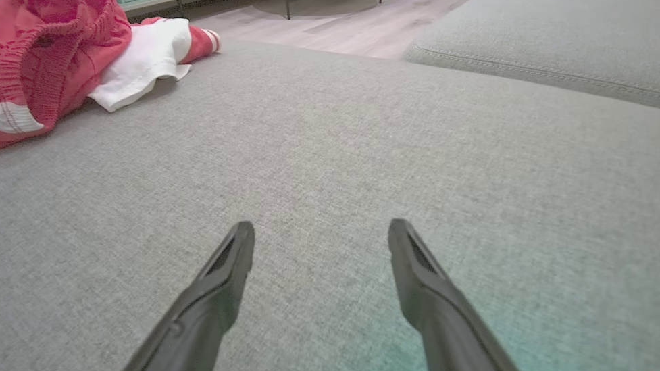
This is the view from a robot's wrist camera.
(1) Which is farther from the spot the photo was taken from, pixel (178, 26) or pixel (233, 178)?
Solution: pixel (178, 26)
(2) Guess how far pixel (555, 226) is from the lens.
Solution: about 14.3 centimeters
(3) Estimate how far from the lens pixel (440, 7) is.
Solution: about 208.0 centimeters
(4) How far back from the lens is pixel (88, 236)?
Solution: about 15.4 centimeters
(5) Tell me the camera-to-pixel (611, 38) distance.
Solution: about 42.2 centimeters
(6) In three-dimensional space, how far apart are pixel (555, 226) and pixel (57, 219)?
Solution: about 23.5 centimeters
